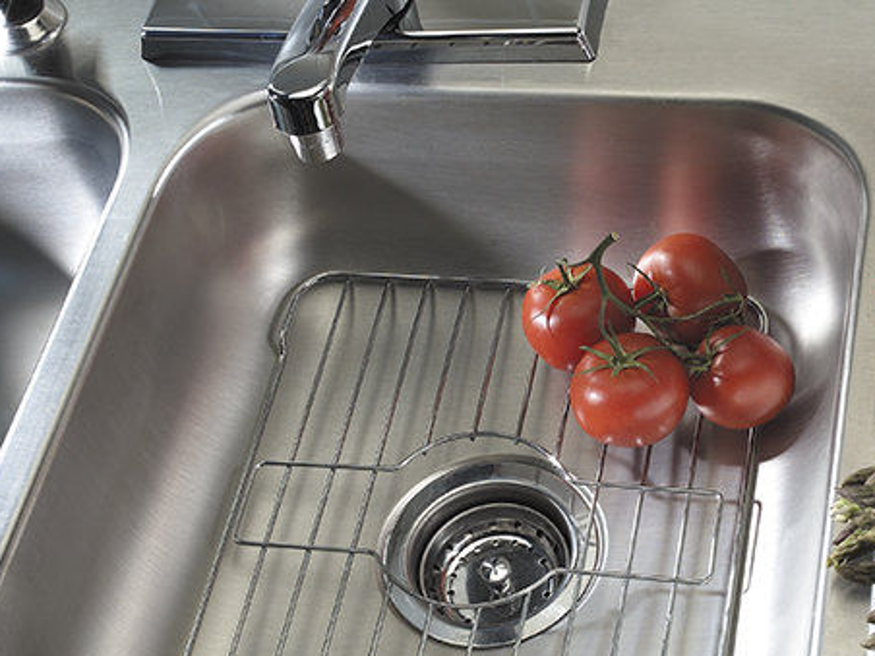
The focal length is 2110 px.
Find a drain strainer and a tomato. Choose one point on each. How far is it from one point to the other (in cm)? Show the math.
Drain strainer: pixel (492, 550), depth ≈ 101.8 cm
Tomato: pixel (630, 391), depth ≈ 95.3 cm
Gap across the image ≈ 9.9 cm
Depth gap = 101.8 - 95.3 = 6.5 cm
Distance = √(gap across the image² + depth gap²) = √(9.9² + 6.5²) = 11.8 cm
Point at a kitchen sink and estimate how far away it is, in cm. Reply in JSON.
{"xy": [430, 455], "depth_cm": 103.5}
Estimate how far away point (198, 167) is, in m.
1.060
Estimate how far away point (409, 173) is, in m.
1.080
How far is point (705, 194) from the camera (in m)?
1.050
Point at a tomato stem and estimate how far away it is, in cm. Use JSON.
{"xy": [659, 302], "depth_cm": 98.6}
